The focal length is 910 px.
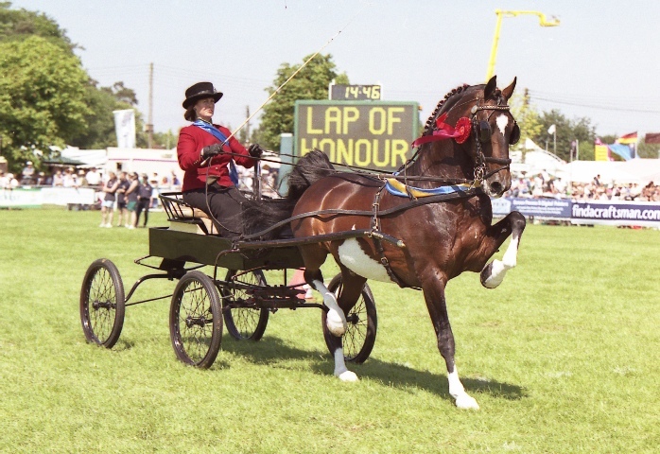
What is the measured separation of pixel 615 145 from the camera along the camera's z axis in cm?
6419

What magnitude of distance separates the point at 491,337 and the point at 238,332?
9.35ft

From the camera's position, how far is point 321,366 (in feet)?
28.1

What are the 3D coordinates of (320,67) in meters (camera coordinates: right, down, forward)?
(-0.71, -11.34, 64.56)

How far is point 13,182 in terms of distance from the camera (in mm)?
41531

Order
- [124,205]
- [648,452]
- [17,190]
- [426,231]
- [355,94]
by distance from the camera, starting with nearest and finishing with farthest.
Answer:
[648,452]
[426,231]
[355,94]
[124,205]
[17,190]

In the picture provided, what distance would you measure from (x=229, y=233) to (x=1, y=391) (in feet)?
8.19

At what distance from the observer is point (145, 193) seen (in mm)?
28828

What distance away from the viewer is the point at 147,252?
2006 cm

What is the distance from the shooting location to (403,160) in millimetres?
15523

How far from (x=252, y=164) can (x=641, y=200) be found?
29.5 m

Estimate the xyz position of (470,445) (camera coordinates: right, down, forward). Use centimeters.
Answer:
(90, 140, 582)

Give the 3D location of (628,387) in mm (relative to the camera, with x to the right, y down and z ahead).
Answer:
(2500, 1343, 7602)

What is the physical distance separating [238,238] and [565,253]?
15.1m

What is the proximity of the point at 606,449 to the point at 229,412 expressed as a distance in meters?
2.62

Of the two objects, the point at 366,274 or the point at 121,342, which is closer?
the point at 366,274

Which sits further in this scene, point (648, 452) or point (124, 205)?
point (124, 205)

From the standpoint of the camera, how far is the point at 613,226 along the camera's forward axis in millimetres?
35344

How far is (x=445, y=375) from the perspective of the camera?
817 centimetres

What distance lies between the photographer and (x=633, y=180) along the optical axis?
4541cm

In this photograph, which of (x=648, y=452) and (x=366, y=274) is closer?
(x=648, y=452)

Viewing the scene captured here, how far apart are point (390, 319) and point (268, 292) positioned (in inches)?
134

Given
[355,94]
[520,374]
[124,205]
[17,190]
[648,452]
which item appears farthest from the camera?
[17,190]
